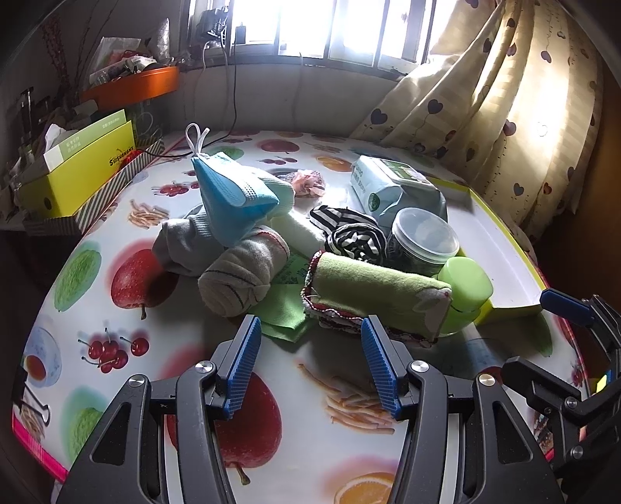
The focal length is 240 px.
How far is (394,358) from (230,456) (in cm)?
12.7

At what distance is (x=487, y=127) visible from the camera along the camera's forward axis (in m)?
0.496

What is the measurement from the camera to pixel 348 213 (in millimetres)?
245

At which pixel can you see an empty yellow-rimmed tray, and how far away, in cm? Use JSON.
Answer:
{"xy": [501, 256], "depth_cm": 29.3}

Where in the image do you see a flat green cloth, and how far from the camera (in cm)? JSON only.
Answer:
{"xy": [283, 310], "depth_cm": 18.9}

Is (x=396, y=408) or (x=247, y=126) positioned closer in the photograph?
(x=396, y=408)

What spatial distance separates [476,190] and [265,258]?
2.982 feet

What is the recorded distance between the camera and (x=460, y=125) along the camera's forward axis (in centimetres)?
50.0

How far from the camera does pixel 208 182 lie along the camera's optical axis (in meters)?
0.166

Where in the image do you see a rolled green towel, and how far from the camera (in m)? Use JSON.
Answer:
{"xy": [373, 299], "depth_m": 0.166}

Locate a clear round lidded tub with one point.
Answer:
(423, 240)

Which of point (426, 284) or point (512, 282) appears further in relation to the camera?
point (512, 282)

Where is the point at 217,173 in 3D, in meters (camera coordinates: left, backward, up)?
(0.067, -0.159, 0.065)

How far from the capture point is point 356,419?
0.455 ft

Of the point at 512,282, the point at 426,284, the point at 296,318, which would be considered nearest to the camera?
the point at 426,284

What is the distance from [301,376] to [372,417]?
0.202 feet

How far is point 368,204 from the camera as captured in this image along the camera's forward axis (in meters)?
0.294

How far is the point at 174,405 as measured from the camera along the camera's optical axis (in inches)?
2.45

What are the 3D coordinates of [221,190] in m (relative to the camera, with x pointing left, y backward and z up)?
(0.064, -0.161, 0.051)

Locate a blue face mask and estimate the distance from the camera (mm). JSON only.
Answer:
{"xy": [229, 198], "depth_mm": 156}

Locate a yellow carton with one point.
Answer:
(82, 167)

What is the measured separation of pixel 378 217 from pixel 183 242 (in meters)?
0.213

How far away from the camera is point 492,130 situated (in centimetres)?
48.5
